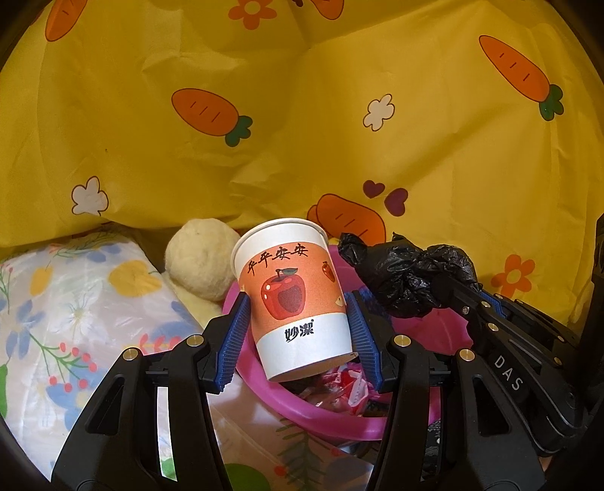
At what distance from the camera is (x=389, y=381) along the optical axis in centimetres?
6.1

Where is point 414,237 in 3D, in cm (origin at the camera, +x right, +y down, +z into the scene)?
(20.2, -0.6, 36.8)

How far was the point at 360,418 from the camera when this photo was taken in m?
0.101

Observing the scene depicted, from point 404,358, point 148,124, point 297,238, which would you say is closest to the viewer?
point 404,358

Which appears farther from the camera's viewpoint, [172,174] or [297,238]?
[172,174]

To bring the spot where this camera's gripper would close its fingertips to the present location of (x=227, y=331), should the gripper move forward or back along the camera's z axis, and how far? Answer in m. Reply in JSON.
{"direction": "back", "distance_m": 0.045}

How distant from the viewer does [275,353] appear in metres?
0.101

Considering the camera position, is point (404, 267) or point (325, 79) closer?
point (404, 267)

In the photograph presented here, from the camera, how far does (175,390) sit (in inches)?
2.04

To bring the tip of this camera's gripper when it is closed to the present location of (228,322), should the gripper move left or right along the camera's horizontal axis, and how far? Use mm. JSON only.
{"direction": "left", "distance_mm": 30}

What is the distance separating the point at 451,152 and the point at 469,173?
0.044m

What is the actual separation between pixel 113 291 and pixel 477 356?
34.2 centimetres

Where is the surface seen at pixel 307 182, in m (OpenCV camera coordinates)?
(0.016, -0.117, 0.451)

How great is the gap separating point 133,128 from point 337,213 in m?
0.389

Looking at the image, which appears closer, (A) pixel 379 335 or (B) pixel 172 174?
(A) pixel 379 335

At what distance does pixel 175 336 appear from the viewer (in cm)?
20.6

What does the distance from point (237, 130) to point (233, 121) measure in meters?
0.021

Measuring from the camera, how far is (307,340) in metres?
0.098

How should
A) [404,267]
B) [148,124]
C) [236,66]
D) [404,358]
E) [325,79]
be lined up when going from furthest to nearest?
1. [325,79]
2. [236,66]
3. [148,124]
4. [404,267]
5. [404,358]

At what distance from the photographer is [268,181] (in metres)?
0.482

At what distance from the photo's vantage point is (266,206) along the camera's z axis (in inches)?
20.43

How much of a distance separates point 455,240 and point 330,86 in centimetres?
35.6

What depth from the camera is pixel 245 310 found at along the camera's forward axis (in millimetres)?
108

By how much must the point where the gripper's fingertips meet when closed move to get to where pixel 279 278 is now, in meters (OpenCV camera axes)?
(-0.009, -0.016, -0.015)

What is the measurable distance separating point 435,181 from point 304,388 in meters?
0.343

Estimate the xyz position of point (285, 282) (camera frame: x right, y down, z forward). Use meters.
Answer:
(-0.007, 0.021, 0.113)

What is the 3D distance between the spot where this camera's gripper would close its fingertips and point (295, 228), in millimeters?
42
